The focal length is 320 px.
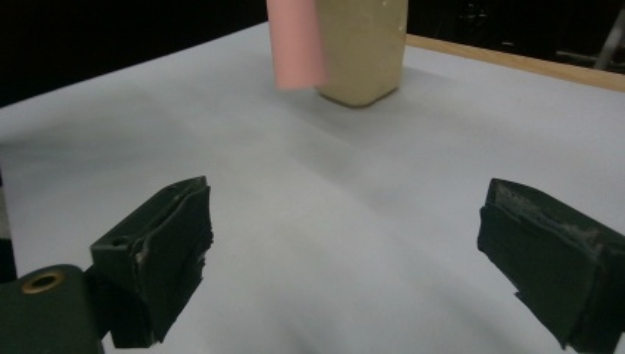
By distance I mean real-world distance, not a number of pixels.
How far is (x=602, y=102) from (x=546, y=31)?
4.980ft

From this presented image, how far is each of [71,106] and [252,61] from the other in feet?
0.81

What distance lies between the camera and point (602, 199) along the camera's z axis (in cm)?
21.9

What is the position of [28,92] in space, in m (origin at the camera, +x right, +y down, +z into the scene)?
(-0.532, -0.161, 0.599)

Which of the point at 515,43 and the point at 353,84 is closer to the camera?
the point at 353,84

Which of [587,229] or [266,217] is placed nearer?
[587,229]

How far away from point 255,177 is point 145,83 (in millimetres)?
293

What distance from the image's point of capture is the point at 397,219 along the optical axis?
0.732 ft

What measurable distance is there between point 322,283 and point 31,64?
0.72 metres

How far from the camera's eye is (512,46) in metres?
1.67

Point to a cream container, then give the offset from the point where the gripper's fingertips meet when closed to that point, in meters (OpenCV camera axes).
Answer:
(361,50), offset (0.038, -0.125, 0.182)

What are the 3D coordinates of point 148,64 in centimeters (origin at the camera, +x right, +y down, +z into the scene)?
(-26.2, -18.3, 51.1)

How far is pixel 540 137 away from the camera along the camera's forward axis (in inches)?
10.85

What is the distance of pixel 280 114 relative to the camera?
1.145 feet

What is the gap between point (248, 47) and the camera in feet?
1.71

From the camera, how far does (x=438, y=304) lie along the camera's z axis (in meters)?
0.17

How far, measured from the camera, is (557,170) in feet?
0.80

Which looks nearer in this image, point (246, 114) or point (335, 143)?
point (335, 143)
